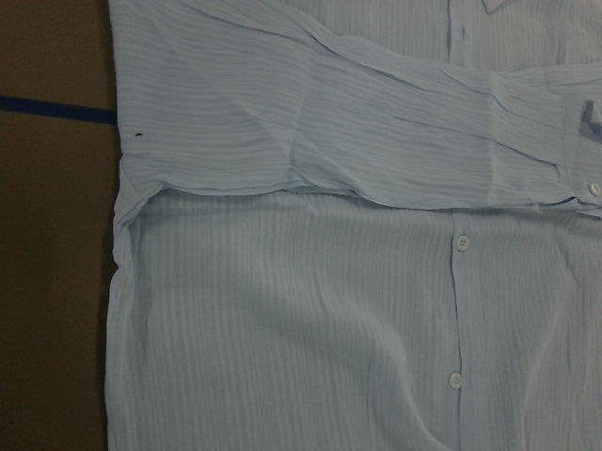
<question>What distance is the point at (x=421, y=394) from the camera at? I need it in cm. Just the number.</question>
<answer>33.0</answer>
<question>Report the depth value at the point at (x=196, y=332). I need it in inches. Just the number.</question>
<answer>11.5</answer>
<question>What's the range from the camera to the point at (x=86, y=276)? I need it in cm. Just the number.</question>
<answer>28.1</answer>
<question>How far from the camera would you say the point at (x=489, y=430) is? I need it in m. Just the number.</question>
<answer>0.342</answer>
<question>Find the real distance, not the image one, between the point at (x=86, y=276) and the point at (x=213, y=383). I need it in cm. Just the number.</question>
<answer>10.8</answer>
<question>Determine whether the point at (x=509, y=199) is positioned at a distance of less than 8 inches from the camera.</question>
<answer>No</answer>
